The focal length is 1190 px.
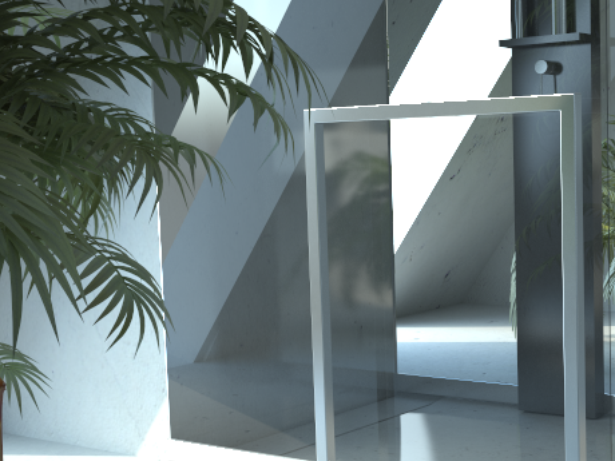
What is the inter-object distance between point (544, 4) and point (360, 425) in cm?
100

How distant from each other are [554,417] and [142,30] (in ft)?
4.24

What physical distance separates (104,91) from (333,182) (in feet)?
2.51

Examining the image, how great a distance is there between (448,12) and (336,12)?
0.95 ft

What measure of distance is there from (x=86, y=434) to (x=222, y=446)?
50 centimetres

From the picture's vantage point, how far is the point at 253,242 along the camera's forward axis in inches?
110

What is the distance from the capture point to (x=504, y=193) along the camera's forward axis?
7.75 ft

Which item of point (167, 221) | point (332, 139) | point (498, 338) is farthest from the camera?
point (167, 221)

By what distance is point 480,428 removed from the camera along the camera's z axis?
244 centimetres

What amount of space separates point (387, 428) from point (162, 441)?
0.72 meters

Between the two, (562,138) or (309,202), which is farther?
(309,202)

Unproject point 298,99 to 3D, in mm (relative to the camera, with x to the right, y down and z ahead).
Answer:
(-18, -293, 2683)

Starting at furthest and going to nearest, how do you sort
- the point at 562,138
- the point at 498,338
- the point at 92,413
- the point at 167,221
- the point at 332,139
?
the point at 92,413
the point at 167,221
the point at 332,139
the point at 498,338
the point at 562,138

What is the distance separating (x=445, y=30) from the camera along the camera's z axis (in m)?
2.42

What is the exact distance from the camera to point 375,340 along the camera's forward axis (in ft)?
8.51

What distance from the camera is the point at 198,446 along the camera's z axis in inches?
117

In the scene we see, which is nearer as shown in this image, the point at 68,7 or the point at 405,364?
the point at 405,364

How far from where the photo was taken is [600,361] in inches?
88.6

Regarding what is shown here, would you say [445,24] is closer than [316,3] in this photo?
Yes

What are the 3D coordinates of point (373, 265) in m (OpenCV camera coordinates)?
(0.15, 0.08, 2.58)

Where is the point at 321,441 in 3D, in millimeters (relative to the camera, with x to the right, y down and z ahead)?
(31, 456, 2545)

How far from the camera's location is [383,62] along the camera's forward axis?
99.6 inches

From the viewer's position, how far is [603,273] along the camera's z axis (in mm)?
2235
